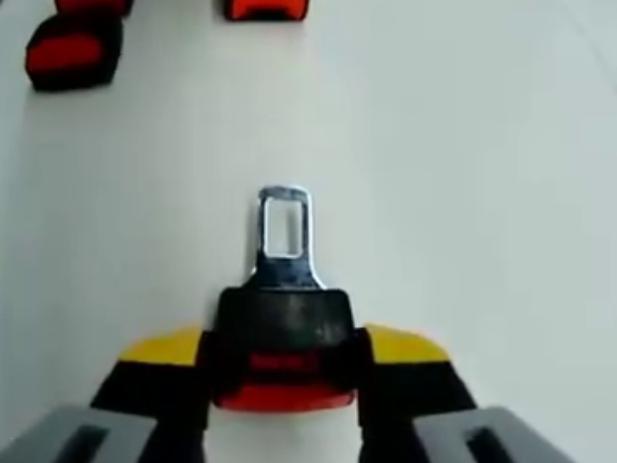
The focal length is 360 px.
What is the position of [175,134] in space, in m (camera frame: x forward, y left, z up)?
(0.159, 0.063, 0.045)

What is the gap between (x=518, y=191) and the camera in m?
0.186

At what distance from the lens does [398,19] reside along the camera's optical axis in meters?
0.212

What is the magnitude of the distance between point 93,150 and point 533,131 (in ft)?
0.865

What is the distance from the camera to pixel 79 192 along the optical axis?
0.141 m

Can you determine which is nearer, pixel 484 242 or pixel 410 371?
pixel 410 371

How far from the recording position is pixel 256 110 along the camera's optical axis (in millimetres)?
170

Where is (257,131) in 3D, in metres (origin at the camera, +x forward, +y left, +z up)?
(0.167, 0.024, 0.048)

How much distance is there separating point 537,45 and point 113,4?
33.0 cm

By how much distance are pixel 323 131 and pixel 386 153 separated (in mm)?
34

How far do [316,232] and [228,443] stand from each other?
97 millimetres

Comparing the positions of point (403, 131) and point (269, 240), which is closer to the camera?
point (269, 240)

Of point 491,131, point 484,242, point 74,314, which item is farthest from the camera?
point 491,131

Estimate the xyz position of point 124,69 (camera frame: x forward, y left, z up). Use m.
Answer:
(0.164, 0.100, 0.086)

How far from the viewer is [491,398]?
0.149 meters

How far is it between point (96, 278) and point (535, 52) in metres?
0.344

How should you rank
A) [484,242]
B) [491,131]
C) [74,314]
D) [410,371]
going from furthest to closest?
[491,131] > [484,242] > [74,314] > [410,371]

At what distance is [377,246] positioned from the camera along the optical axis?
161 mm

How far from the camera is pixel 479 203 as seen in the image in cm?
17.8

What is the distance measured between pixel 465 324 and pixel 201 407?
0.128m

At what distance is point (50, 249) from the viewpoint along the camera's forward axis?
0.132 m

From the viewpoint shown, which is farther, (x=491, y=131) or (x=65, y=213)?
(x=491, y=131)

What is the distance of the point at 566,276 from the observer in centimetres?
17.6
